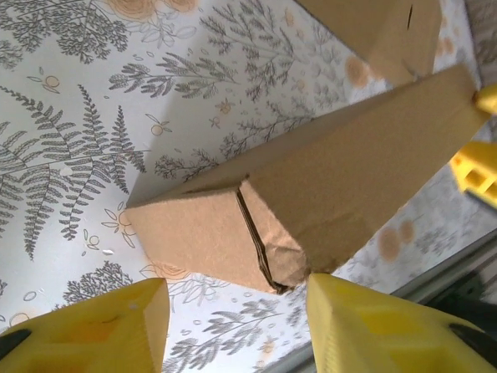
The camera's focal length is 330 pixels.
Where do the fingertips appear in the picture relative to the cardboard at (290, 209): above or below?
The fingertips appear below the cardboard at (290, 209) in the picture.

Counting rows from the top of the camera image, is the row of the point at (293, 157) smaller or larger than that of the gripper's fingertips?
The row number is smaller for the point at (293, 157).

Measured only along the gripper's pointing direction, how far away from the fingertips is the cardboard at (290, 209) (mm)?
18 mm.

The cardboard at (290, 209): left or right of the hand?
It's right for the cardboard at (290, 209).

